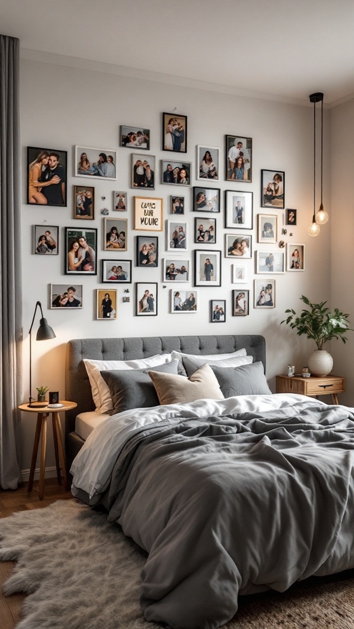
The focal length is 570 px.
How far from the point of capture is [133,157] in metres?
4.86

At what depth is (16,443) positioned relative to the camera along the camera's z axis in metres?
4.36

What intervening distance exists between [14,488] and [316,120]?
14.5ft

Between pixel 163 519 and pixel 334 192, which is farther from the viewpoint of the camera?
pixel 334 192

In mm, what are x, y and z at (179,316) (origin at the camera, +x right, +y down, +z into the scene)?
(19, 14, 5105)

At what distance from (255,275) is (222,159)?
1127 mm

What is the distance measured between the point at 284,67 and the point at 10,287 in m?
2.89

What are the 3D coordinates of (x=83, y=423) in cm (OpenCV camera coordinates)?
(-70, 82, 428)

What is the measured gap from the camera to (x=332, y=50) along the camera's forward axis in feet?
14.6

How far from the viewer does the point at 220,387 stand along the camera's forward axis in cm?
444

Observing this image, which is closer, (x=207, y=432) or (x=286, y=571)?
(x=286, y=571)

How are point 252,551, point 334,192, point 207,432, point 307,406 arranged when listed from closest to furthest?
1. point 252,551
2. point 207,432
3. point 307,406
4. point 334,192

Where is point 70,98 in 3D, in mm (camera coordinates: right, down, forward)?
(-862, -1747, 4609)

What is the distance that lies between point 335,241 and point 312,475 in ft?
11.6

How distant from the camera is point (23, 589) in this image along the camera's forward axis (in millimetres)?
2703

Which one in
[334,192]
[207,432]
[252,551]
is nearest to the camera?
[252,551]

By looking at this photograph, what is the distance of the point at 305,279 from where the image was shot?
5.73m

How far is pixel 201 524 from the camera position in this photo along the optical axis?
8.02 ft

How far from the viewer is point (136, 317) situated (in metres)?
4.91

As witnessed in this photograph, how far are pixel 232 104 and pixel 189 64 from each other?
70 centimetres

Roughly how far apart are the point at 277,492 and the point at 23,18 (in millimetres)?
3523

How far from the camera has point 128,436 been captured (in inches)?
136

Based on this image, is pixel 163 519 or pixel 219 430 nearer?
pixel 163 519
